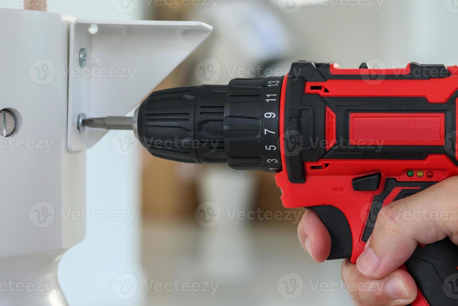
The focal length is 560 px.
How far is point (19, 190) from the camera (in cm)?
27.0
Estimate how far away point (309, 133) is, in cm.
26.2
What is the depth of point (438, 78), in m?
0.26
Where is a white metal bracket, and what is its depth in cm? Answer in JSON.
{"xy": [121, 67], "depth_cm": 30.4}
